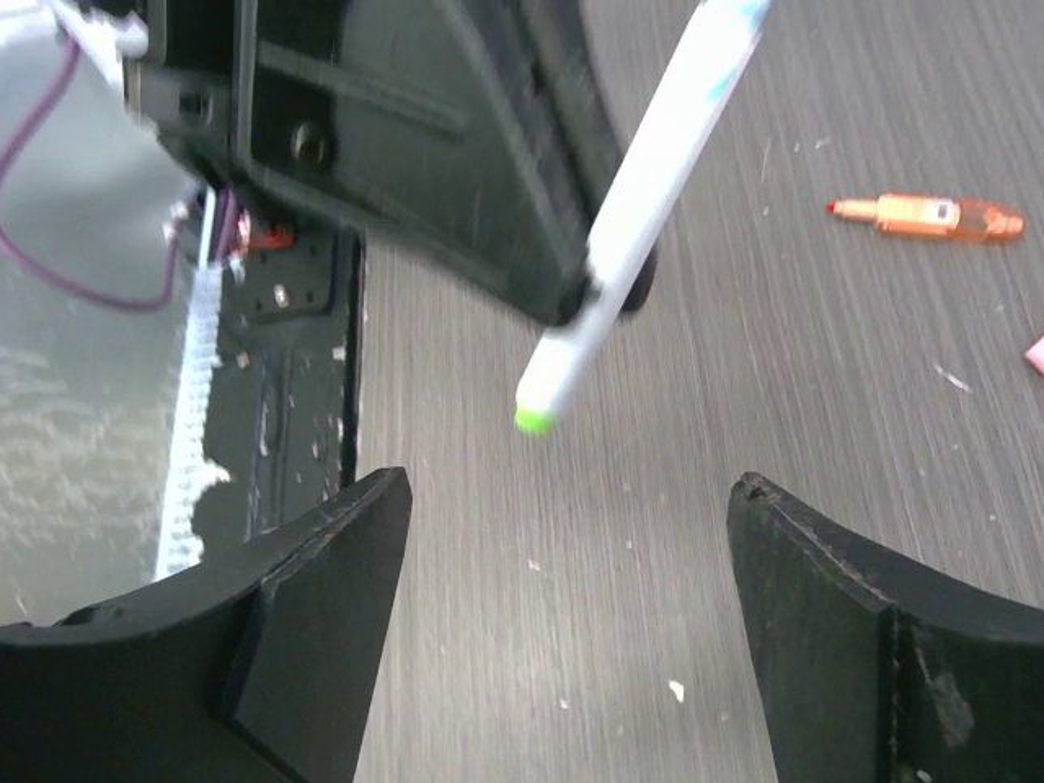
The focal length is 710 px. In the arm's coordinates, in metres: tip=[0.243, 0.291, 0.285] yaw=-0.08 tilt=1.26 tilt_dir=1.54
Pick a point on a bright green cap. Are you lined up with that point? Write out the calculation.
Bright green cap: at (535, 423)
Going straight down, the gripper lands at: (562, 485)
Gap right in the image: about -0.001 m
Gap up in the image: about 0.004 m
Image right, in the arm's axes = (cos(yaw), sin(yaw)) = (cos(-0.08), sin(-0.08)) = (0.997, -0.080)
Image up, in the arm's axes = (-sin(yaw), cos(yaw)) = (0.080, 0.997)
Move = gap right * image right + gap up * image up = -0.001 * (0.997, -0.080) + 0.004 * (0.080, 0.997) = (-0.001, 0.004) m
New position = tip + move = (0.243, 0.291) + (-0.001, 0.004) = (0.242, 0.295) m
Distance to move = sqrt((-0.001)^2 + 0.004^2) = 0.004 m
Lined up (within 0.02 m)? 0.004 < 0.02, so yes
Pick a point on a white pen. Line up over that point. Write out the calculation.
White pen: at (716, 41)
Going straight down, the gripper lands at: (562, 485)
Gap right in the image: about 0.029 m
Gap up in the image: about 0.033 m
Image right, in the arm's axes = (cos(yaw), sin(yaw)) = (cos(-0.08), sin(-0.08)) = (0.997, -0.080)
Image up, in the arm's axes = (-sin(yaw), cos(yaw)) = (0.080, 0.997)
Move = gap right * image right + gap up * image up = 0.029 * (0.997, -0.080) + 0.033 * (0.080, 0.997) = (0.032, 0.031) m
New position = tip + move = (0.243, 0.291) + (0.032, 0.031) = (0.275, 0.322) m
Distance to move = sqrt(0.032^2 + 0.031^2) = 0.045 m
Lined up before the move (within 0.02 m)? 0.045 >= 0.02, so no
